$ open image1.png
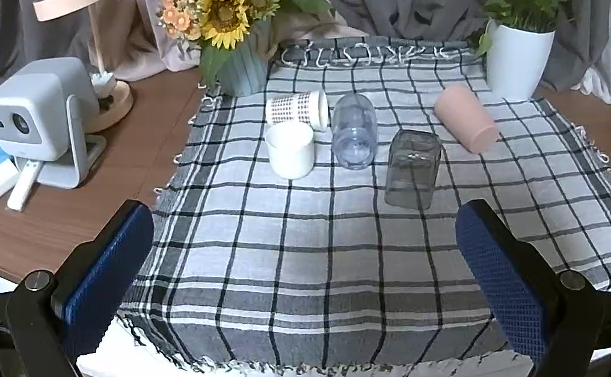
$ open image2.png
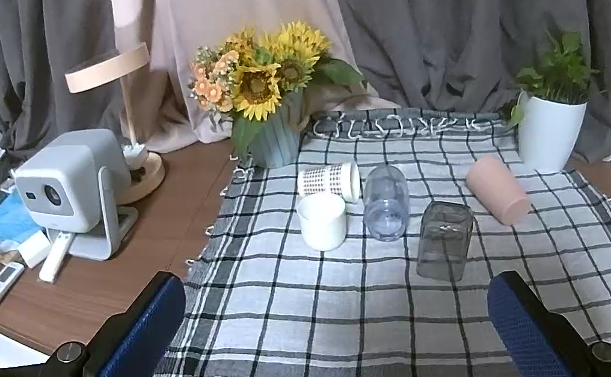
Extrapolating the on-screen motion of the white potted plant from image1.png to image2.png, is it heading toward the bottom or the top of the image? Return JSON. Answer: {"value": "the bottom"}
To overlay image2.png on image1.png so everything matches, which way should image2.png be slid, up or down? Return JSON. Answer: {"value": "up"}
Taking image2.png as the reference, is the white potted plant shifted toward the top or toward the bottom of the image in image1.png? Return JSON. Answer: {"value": "toward the top"}
